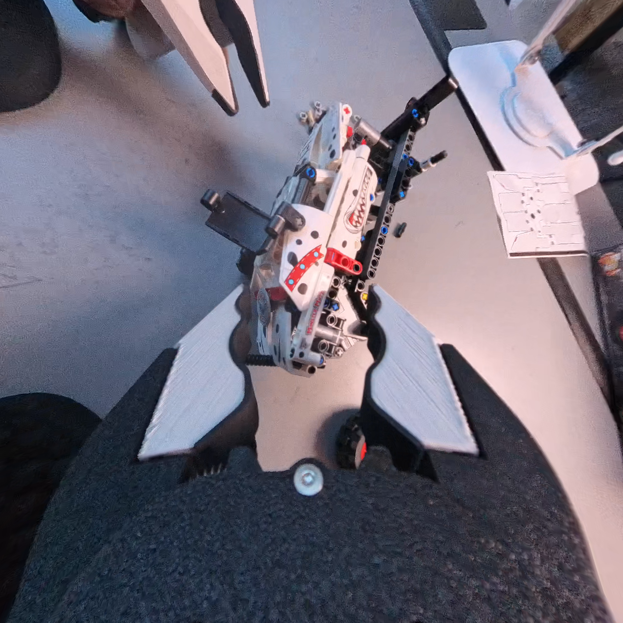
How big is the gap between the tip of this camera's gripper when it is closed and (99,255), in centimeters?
15.5

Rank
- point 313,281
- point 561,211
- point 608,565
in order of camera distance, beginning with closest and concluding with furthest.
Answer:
point 313,281 → point 608,565 → point 561,211

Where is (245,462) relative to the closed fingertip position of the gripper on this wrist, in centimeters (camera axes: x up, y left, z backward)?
(-4.8, 1.5, 9.5)

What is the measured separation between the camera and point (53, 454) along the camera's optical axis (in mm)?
144

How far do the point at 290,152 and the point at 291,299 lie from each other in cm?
17.9

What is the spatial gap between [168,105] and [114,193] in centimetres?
9.1

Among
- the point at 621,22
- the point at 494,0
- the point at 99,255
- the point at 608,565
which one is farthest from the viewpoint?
the point at 621,22

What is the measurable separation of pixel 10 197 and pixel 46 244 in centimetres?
4.0

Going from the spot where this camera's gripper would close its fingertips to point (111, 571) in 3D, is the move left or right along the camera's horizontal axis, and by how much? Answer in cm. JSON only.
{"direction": "left", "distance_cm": 3.1}

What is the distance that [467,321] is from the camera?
255mm

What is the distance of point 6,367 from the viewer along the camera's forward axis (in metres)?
0.159

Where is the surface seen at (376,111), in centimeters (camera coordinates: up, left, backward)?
(21.0, -6.8, -27.4)

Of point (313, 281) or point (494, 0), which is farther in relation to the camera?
point (494, 0)

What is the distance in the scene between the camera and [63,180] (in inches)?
7.36

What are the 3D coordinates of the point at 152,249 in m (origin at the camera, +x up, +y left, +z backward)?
(0.046, 0.118, -0.194)

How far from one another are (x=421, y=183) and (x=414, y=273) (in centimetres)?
10.1

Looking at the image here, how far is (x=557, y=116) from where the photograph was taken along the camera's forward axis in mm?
341

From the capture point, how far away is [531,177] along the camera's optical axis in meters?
0.312

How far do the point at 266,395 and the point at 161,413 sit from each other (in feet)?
0.435

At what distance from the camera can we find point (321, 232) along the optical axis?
0.131 meters

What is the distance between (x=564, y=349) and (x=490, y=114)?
28.6cm

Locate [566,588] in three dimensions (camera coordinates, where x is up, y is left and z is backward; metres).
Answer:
(-0.044, -0.041, -0.042)

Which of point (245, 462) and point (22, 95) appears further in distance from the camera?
point (22, 95)

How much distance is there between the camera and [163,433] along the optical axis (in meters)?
0.064

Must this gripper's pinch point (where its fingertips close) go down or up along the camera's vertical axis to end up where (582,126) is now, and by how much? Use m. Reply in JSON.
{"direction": "up", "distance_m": 1.109}

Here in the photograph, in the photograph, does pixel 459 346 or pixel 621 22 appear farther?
pixel 621 22

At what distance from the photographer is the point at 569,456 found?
0.259 m
